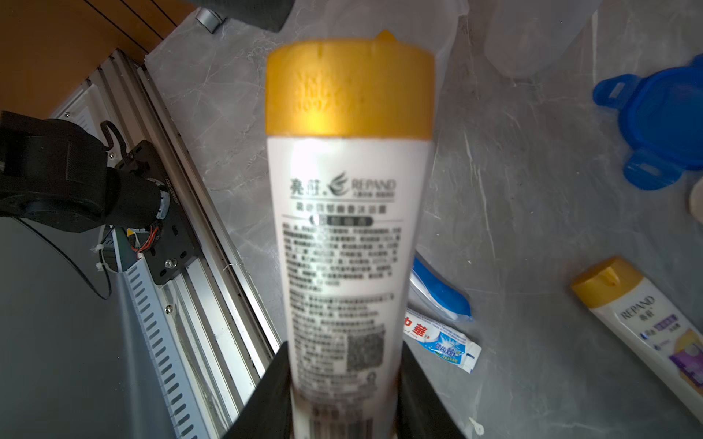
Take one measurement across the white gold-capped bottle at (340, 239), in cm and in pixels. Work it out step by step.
Real span ≈ 3.4 cm
Endpoints: (277, 239), (415, 239)
Apparent span = 415 − 277 = 138 px
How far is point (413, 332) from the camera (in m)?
0.222
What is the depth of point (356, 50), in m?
0.049
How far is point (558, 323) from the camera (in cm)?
20.7
